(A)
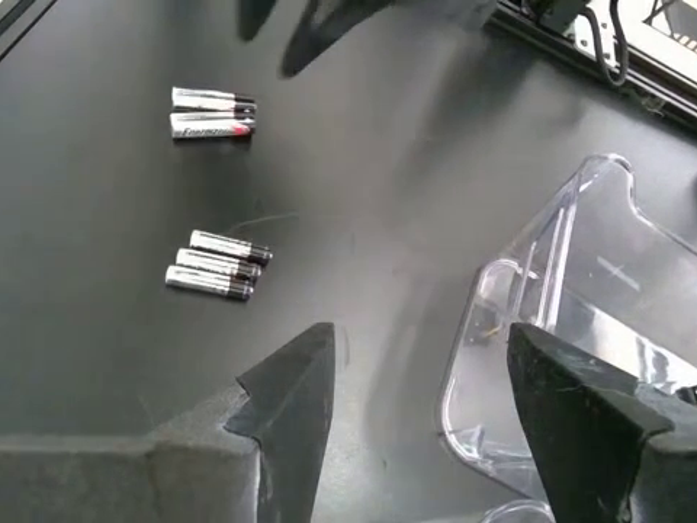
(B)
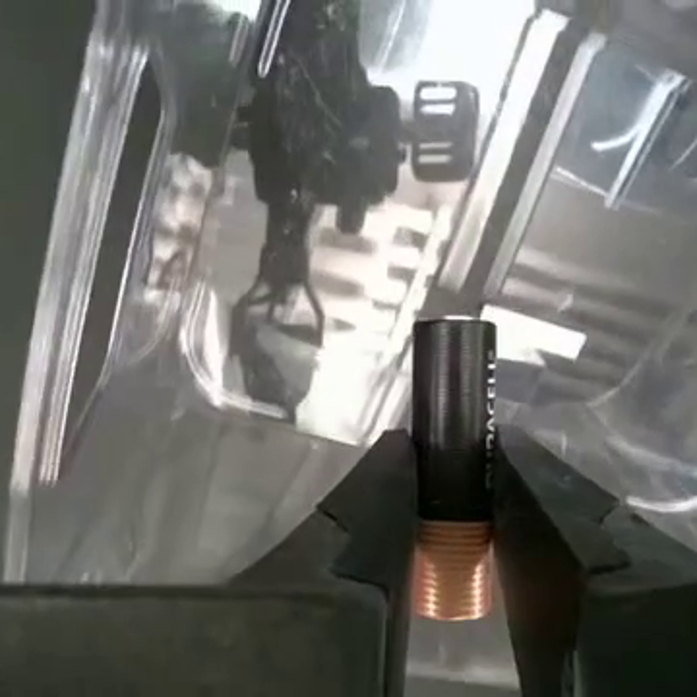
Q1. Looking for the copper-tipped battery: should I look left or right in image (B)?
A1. right

